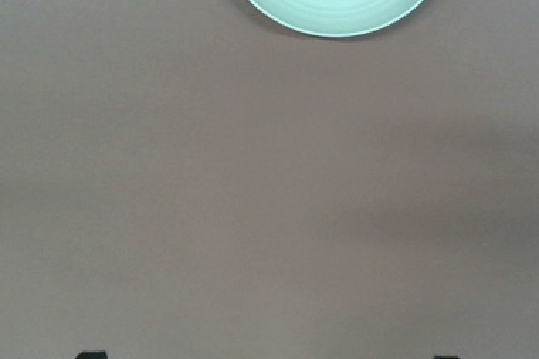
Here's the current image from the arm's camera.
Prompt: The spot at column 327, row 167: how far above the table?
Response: 0.000 m

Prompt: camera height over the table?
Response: 0.549 m

